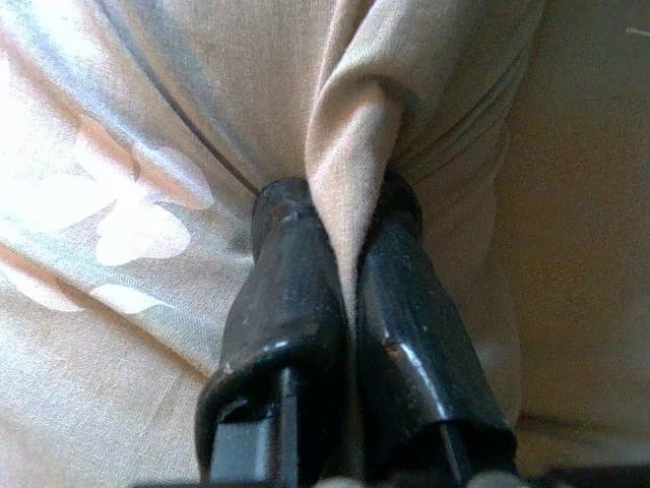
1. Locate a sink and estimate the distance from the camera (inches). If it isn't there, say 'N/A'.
N/A
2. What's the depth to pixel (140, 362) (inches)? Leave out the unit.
3.6
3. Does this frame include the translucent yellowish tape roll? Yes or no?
no
